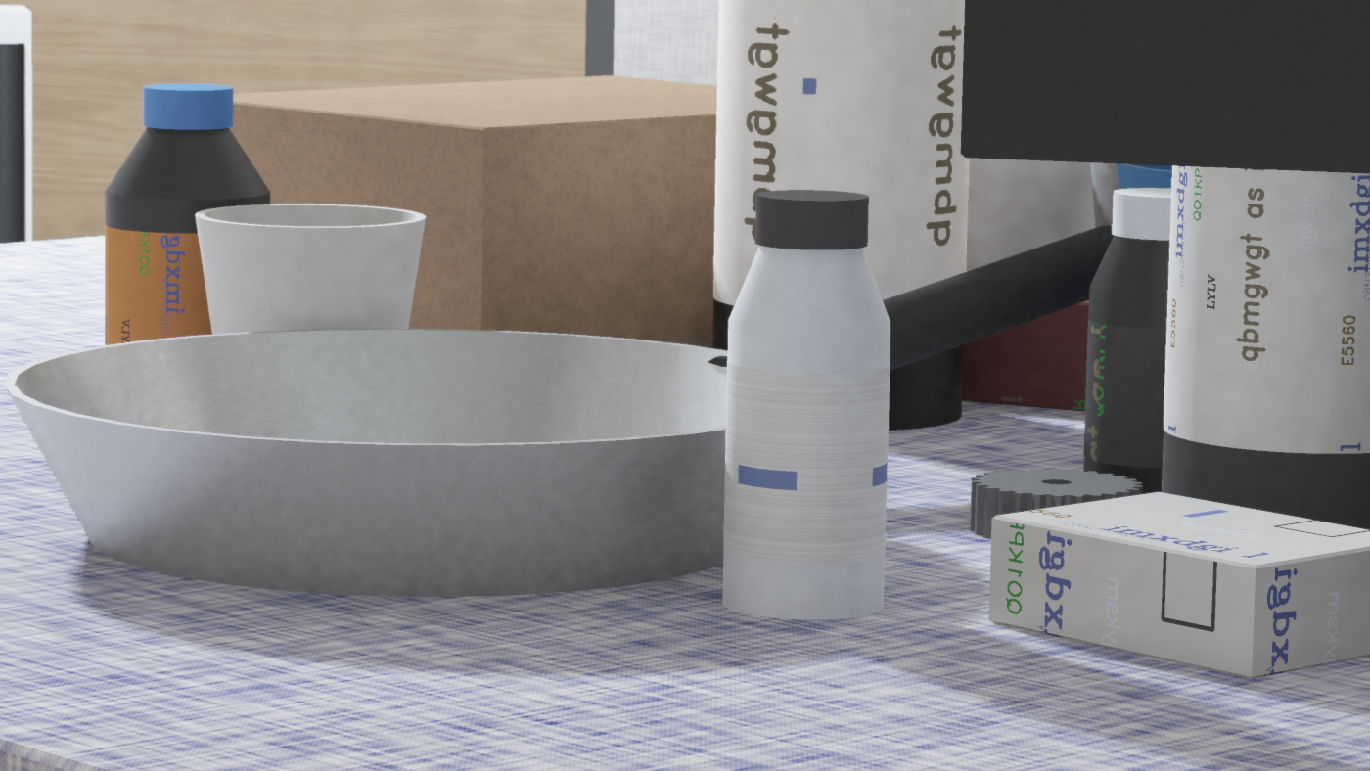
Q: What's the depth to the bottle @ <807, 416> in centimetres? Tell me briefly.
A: About 112.7cm from the camera.
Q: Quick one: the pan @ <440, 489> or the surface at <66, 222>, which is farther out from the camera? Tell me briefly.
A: Farther: the surface at <66, 222>
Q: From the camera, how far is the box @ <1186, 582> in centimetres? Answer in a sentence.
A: It's about 108.2cm away.
